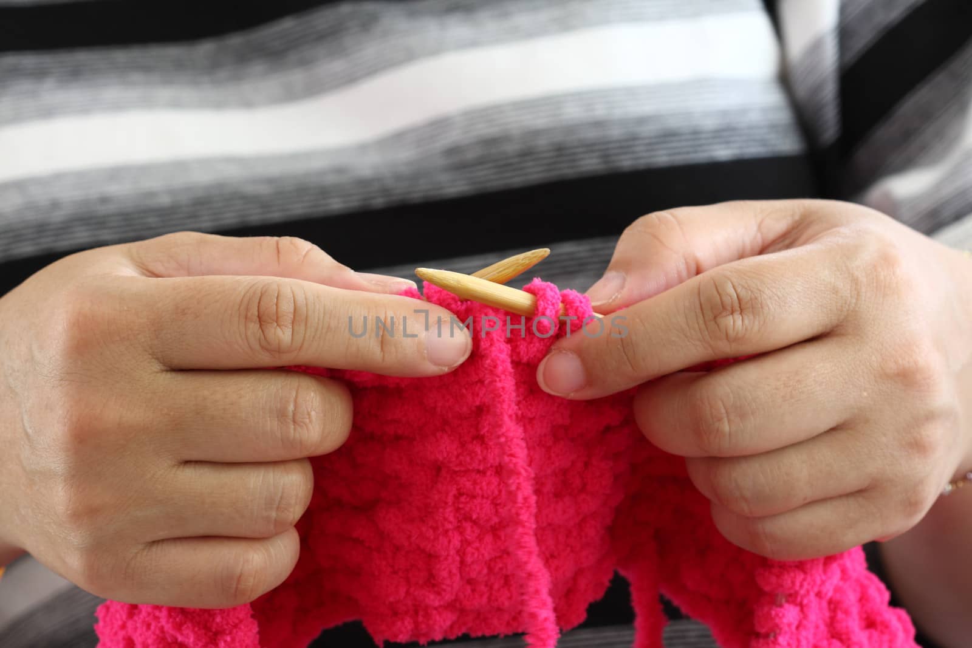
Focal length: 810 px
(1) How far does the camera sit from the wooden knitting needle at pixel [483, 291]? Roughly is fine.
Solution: 172mm
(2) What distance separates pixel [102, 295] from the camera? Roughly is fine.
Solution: 185mm
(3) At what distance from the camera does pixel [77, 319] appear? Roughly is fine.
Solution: 183mm
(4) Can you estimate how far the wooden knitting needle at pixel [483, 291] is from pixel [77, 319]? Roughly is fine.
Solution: 92mm
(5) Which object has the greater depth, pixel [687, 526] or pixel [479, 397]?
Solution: pixel [687, 526]
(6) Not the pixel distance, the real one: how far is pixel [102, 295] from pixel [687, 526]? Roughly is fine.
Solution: 160mm
